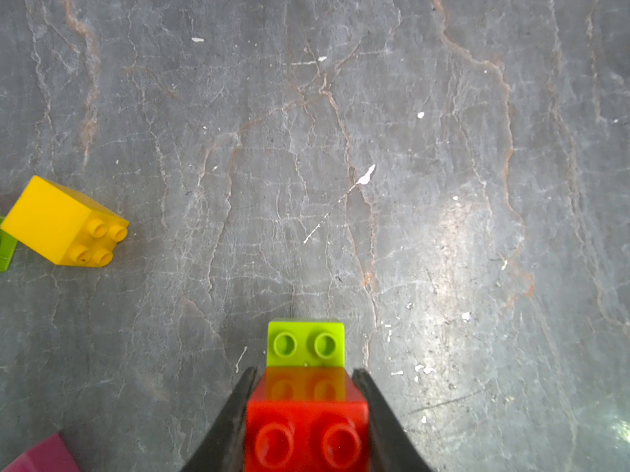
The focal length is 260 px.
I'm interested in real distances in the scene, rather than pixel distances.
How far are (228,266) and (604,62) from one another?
29.0cm

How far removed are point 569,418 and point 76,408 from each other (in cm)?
29.5

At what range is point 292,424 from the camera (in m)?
0.07

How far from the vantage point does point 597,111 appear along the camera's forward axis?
0.19 meters

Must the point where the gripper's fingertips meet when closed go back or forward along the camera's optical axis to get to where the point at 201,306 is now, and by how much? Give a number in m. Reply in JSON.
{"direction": "forward", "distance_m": 0.070}

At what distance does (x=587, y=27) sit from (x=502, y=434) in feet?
0.87

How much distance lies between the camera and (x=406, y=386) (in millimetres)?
162

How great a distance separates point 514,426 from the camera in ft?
0.53

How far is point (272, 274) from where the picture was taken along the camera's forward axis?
0.553 feet

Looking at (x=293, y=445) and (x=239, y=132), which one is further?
(x=239, y=132)

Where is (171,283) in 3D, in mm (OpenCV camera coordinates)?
(-92, 28, 166)

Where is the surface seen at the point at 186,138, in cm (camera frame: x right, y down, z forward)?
(-8.8, -6.2, 17.8)

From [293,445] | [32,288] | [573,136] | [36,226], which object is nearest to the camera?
[293,445]

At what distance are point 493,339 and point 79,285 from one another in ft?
0.86

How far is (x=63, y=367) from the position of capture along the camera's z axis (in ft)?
0.52

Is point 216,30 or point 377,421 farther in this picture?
point 216,30

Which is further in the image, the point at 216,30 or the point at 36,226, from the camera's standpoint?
the point at 216,30

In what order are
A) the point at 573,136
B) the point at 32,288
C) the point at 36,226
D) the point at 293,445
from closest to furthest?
the point at 293,445, the point at 36,226, the point at 32,288, the point at 573,136

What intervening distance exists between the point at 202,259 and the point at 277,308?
0.186 feet

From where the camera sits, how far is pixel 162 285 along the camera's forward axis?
0.544 feet

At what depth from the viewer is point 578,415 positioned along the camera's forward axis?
0.16 meters

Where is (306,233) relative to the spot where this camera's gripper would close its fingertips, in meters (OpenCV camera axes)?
(-0.003, -0.052, 0.077)

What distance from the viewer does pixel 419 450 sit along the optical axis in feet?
0.52

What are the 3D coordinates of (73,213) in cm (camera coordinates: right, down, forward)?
(-13.0, -1.1, 13.9)

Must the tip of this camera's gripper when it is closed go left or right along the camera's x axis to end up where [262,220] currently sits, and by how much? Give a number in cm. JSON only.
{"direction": "left", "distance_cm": 3.2}

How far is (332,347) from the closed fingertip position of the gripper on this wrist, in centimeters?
1.6

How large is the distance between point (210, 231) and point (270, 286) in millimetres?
52
